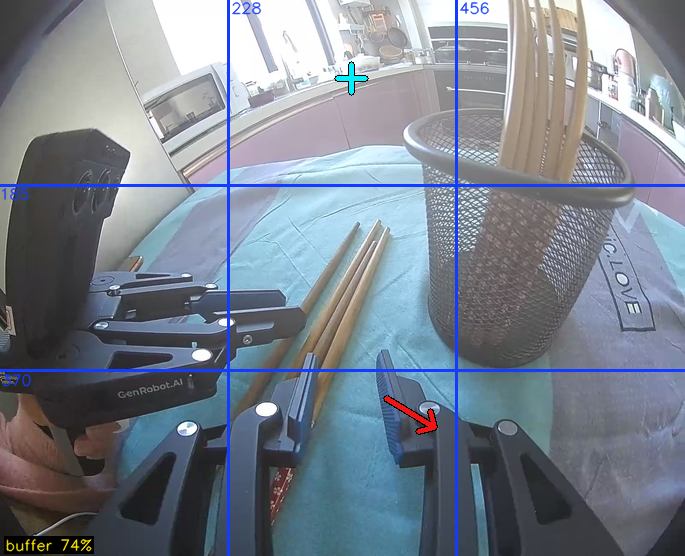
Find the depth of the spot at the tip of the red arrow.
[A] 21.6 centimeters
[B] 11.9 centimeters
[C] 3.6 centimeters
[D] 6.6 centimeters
[D]
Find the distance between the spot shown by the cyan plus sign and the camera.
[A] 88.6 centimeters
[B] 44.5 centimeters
[A]
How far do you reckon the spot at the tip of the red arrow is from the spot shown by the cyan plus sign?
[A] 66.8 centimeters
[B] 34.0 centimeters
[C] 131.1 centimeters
[C]
